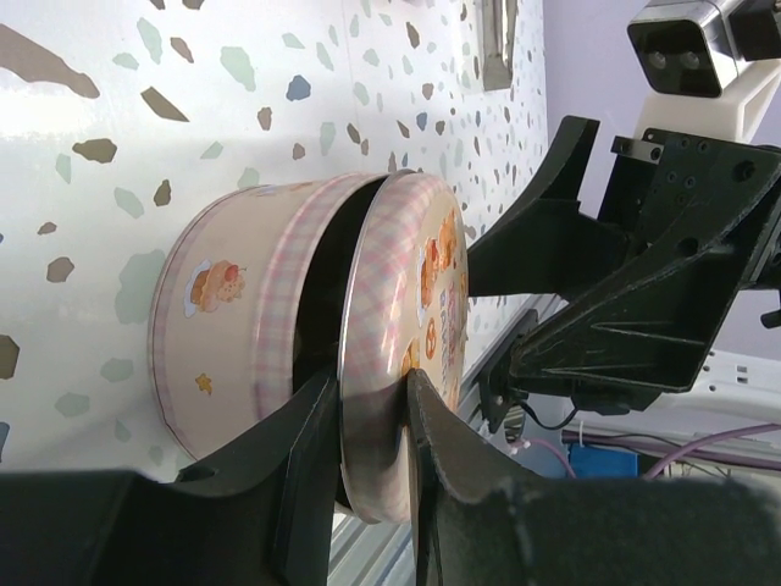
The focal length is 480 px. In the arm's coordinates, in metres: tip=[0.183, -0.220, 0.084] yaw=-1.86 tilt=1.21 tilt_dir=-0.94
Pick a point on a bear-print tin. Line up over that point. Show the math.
Bear-print tin: at (405, 310)
Spot straight below the gripper: (207, 357)
Error right in the image ≈ -0.005 m, after correcting for the viewing angle (in raw pixels, the point is right of the landing spot)
Error up in the image ≈ 0.020 m
Image right, in the arm's axes = (cos(yaw), sin(yaw)) = (cos(-1.86), sin(-1.86)) = (-0.285, -0.958)
Image up, in the arm's axes = (-sin(yaw), cos(yaw)) = (0.958, -0.285)
Move = error right · image right + error up · image up = -0.005 · (-0.285, -0.958) + 0.020 · (0.958, -0.285) = (0.021, -0.001) m
Goal = tip + move = (0.183, -0.220) + (0.021, -0.001) = (0.204, -0.221) m
Length of the move = √(0.021² + (-0.001)²) = 0.021 m
Lined up already (within 0.02 m)? 0.021 ≥ 0.02, so no
